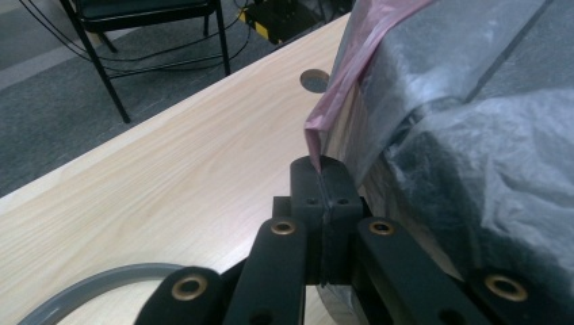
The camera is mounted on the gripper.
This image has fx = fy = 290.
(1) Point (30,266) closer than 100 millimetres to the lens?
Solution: No.
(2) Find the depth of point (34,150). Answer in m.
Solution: About 1.058 metres.
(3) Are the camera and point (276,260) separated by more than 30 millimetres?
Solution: Yes.
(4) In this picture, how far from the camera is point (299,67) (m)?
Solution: About 0.453 metres.
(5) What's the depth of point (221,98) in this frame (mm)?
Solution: About 406 millimetres.
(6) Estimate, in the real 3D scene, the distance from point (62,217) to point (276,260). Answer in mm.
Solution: About 338 millimetres.
